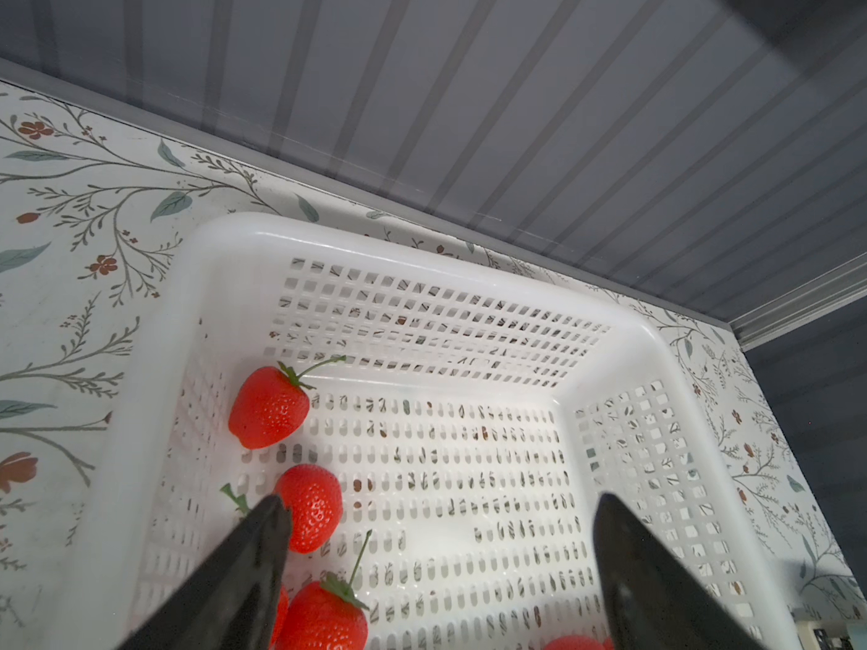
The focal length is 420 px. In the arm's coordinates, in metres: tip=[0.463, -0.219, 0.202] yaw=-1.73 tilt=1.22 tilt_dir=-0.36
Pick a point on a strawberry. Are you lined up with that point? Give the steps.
Strawberry: at (271, 406)
Going straight down, the gripper lands at: (271, 593)
Error right in the picture ≈ -0.027 m
Error up in the picture ≈ 0.078 m
Picture right, in the arm's axes = (cos(yaw), sin(yaw)) = (cos(-1.73), sin(-1.73)) = (-0.159, -0.987)
Picture up, in the arm's axes = (-sin(yaw), cos(yaw)) = (0.987, -0.159)
Move = error right × picture right + error up × picture up = -0.027 × (-0.159, -0.987) + 0.078 × (0.987, -0.159) = (0.081, 0.014) m
Goal = tip + move = (0.463, -0.219) + (0.081, 0.014) = (0.544, -0.205) m
Distance to move = √(0.081² + 0.014²) = 0.082 m
Lined up (within 0.02 m)? 0.082 ≥ 0.02, so no
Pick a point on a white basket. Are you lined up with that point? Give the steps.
White basket: at (506, 401)
Going straight down, the gripper lands at: (271, 593)
Error right in the picture ≈ 0.162 m
Error up in the picture ≈ 0.131 m
Picture right, in the arm's axes = (cos(yaw), sin(yaw)) = (cos(-1.73), sin(-1.73)) = (-0.159, -0.987)
Picture up, in the arm's axes = (-sin(yaw), cos(yaw)) = (0.987, -0.159)
Move = error right × picture right + error up × picture up = 0.162 × (-0.159, -0.987) + 0.131 × (0.987, -0.159) = (0.104, -0.181) m
Goal = tip + move = (0.463, -0.219) + (0.104, -0.181) = (0.567, -0.400) m
Distance to move = √(0.104² + (-0.181)²) = 0.209 m
Lined up (within 0.02 m)? 0.209 ≥ 0.02, so no
